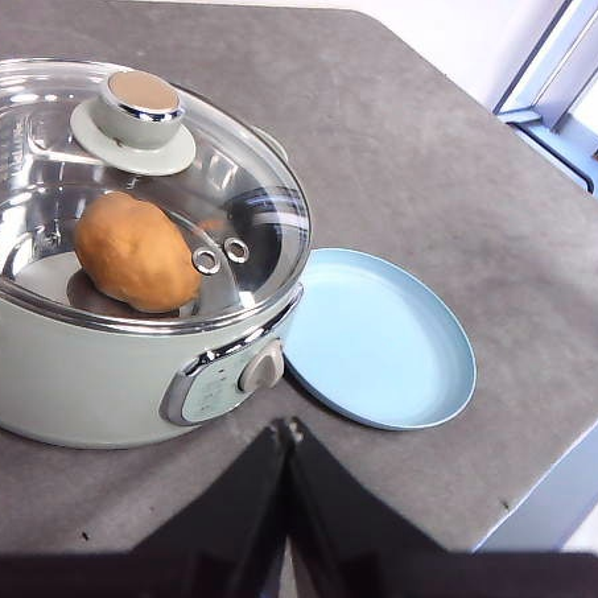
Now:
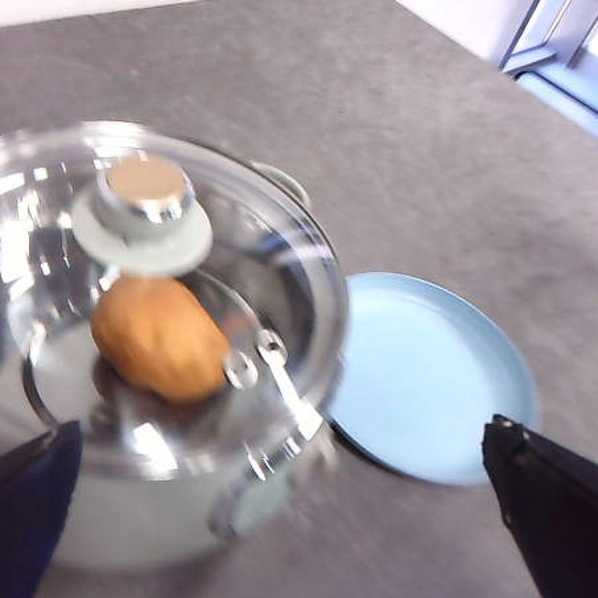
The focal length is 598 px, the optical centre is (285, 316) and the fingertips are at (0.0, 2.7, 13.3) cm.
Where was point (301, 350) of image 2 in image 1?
[263, 278]
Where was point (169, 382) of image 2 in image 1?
[140, 287]
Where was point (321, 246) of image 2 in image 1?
[296, 199]
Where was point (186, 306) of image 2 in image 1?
[164, 227]
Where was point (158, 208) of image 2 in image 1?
[152, 115]
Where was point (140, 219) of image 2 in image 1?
[133, 117]
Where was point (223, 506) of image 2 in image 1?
[175, 386]
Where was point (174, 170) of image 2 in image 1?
[170, 92]
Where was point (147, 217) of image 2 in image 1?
[139, 116]
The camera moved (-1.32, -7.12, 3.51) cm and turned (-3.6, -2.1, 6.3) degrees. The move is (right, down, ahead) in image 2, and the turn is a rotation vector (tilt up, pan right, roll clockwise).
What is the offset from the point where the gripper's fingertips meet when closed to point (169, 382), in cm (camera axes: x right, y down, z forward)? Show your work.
Match in image 1: (140, 287)
Lens distortion: small
Without the rotation = (140, 287) rotated by (3.6, 2.1, -6.3) degrees = (158, 265)
Parallax in y = 265 - 382 = -117 px
Pixels from centre = 265 - 316 = -51 px
Depth = (focal length * move down - pixels from centre * move ahead) / parallax = (598 * (-7.12) - (-51) * 3.51) / (-117) = (-4257.76 - (-179.01)) / (-117) = -4078.75 / (-117) = 34.9 cm
Right of the camera = (x - centre x) * depth / focal length = (169 - 285) * 34.9 / 598 = -6.8 cm
Down from the camera = (y - centre y) * depth / focal length = (382 - 316) * 34.9 / 598 = 3.9 cm
From the fingertips = (right, down, depth) - fingertips = (-6.8, 3.9, 34.9) - (0.0, 2.7, 13.3) = (-6.8, 1.2, 21.6) cm
Would the fingertips close on that exact spot? no
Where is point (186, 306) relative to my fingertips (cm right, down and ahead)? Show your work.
Match in image 1: (164, 227)
Lens distortion: small
Without the rotation = (164, 227) rotated by (3.6, 2.1, -6.3) degrees = (174, 202)
Parallax in y = 202 - 306 = -104 px
Pixels from centre = 202 - 316 = -114 px
Depth = (focal length * move down - pixels from centre * move ahead) / parallax = (598 * (-7.12) - (-114) * 3.51) / (-104) = (-4257.76 - (-400.14)) / (-104) = -3857.62 / (-104) = 37.1 cm
Right of the camera = (x - centre x) * depth / focal length = (186 - 285) * 37.1 / 598 = -6.1 cm
Down from the camera = (y - centre y) * depth / focal length = (306 - 316) * 37.1 / 598 = -0.6 cm
From the fingertips = (right, down, depth) - fingertips = (-6.1, -0.6, 37.1) - (0.0, 2.7, 13.3) = (-6.1, -3.3, 23.8) cm
Would the fingertips close on that exact spot? no
